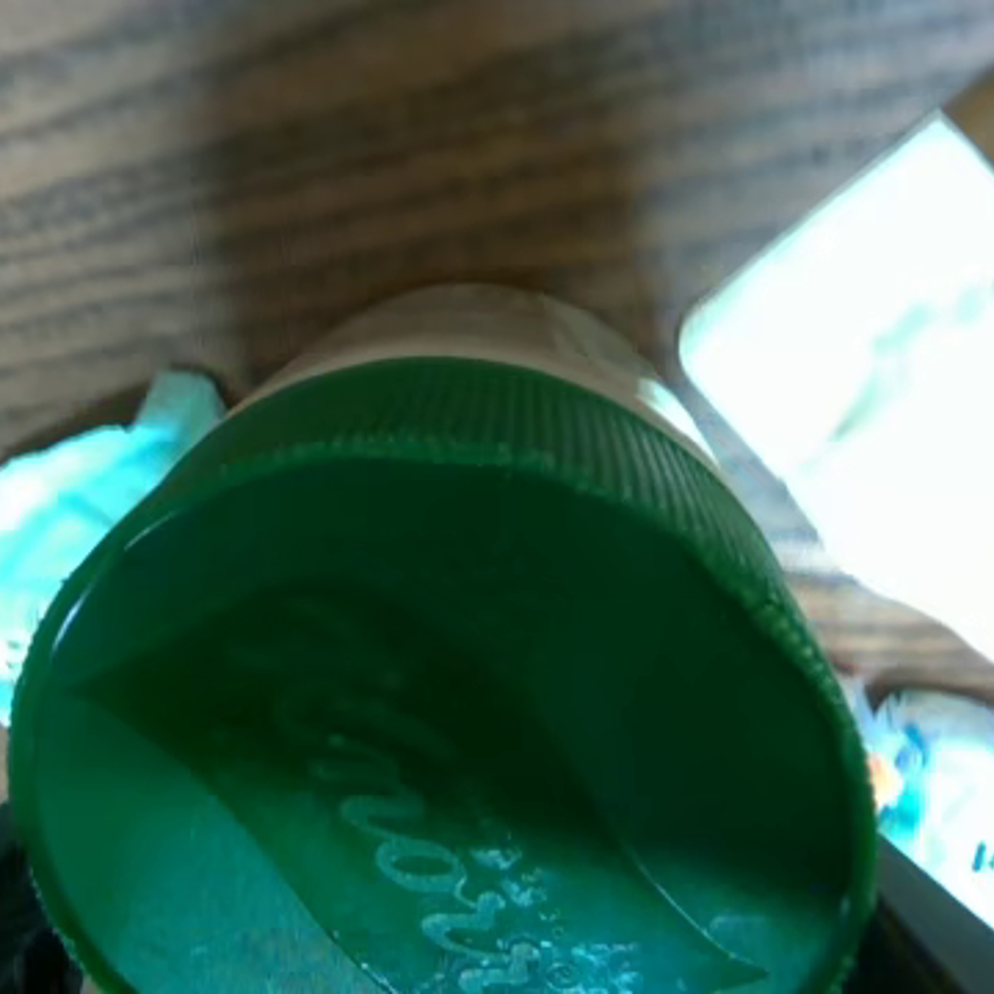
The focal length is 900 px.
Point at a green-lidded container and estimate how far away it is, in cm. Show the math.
Pixel: (437, 749)
Edges: (34, 640), (813, 640)
Apparent size = 813 - 34 = 779 px
Physical size ≈ 5.8 cm
Distance = focal length * physical size / apparent size = 900 * 5.8 / 779 = 6.7 cm
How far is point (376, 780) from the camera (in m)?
0.07
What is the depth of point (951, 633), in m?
0.15
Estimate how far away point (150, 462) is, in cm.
14.3
